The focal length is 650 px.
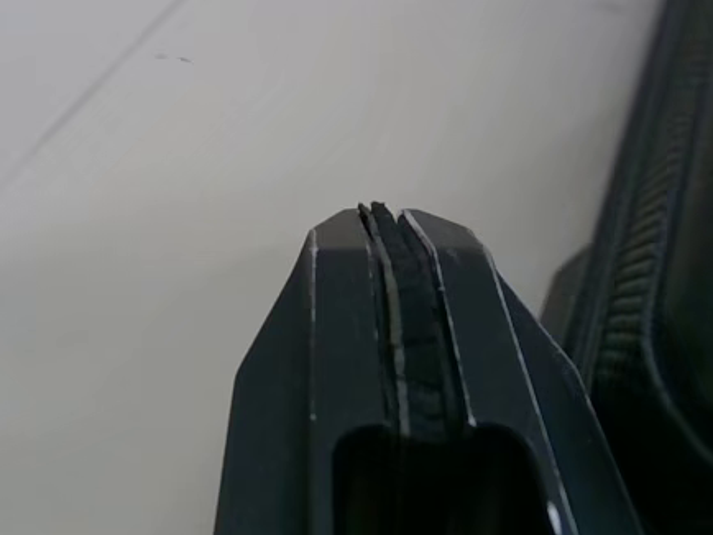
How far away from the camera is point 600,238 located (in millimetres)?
93

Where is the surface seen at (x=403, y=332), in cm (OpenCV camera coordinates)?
(0.5, 0.6, 6.3)

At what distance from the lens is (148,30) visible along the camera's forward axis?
0.193m

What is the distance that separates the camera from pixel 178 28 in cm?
19.1

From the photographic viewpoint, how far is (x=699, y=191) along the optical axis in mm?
75

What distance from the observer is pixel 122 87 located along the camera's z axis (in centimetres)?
17.5

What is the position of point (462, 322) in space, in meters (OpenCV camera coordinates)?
(0.010, 0.005, 0.063)

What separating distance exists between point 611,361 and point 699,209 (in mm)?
21

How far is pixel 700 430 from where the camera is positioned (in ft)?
0.204

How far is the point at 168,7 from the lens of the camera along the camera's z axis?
0.199 m

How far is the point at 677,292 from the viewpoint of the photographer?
68mm

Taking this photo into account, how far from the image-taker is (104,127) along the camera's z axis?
164 mm

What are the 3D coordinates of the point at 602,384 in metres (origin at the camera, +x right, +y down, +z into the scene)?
(0.026, 0.013, 0.069)
